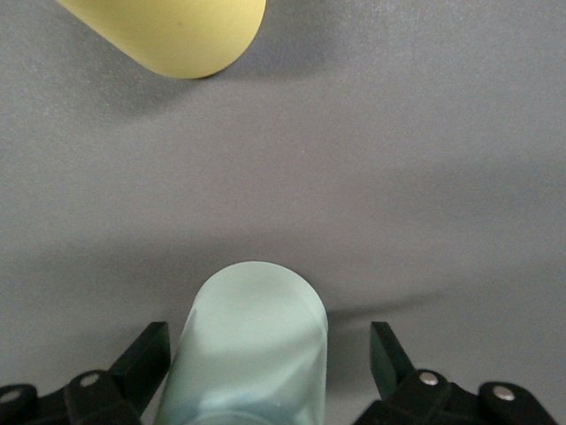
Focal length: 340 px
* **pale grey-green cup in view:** Yep.
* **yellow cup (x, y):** (176,36)
